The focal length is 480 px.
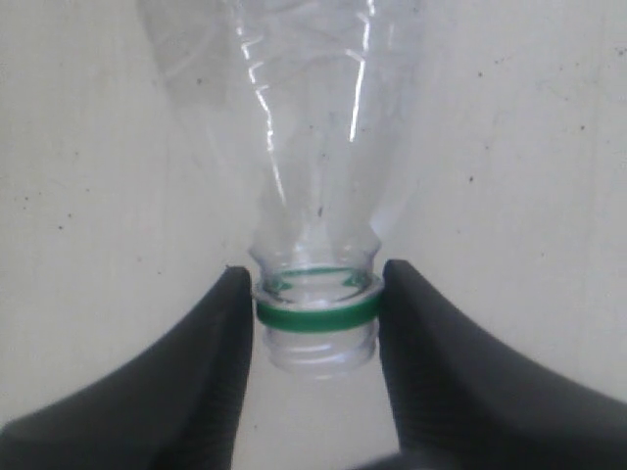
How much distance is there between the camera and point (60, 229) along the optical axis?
0.16 m

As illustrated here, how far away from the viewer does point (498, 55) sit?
0.12 meters

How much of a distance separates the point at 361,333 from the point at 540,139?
0.06 meters

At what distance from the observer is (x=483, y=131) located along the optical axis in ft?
0.40

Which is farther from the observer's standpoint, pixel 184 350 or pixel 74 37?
pixel 74 37

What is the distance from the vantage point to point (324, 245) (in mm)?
130

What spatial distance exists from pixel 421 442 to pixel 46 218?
0.14 meters

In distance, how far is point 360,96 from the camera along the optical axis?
0.412 ft

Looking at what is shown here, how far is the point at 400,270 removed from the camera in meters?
0.11

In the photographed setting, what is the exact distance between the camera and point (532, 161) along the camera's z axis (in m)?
0.12

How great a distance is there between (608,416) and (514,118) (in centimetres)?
7.8

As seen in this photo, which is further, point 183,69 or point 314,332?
point 183,69

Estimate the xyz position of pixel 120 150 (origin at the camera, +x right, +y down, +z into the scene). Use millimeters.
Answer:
(-59, -20, 151)

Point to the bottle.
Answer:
(294,118)

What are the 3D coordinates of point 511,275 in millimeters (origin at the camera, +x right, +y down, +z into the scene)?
(53, 16, 128)

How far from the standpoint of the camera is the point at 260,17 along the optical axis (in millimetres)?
125

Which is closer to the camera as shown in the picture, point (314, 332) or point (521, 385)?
point (521, 385)
